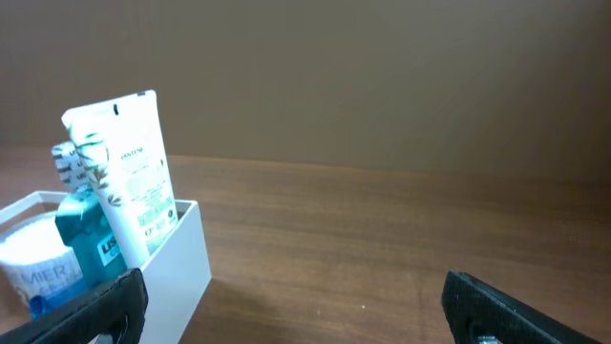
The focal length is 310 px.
- Please report the distance between the lens and the point at (353, 64). A rough figure will do.
- around 542 mm
- Give the depth of the point at (107, 170) relative to the camera. A rough figure will do.
- around 221 mm
- Checking: how far is the point at (566, 96) from my camera right now? A rough figure will do.
- around 507 mm
- Identify whichever of the point at (591, 150) and the point at (376, 286) lies farther from the camera.
- the point at (591, 150)
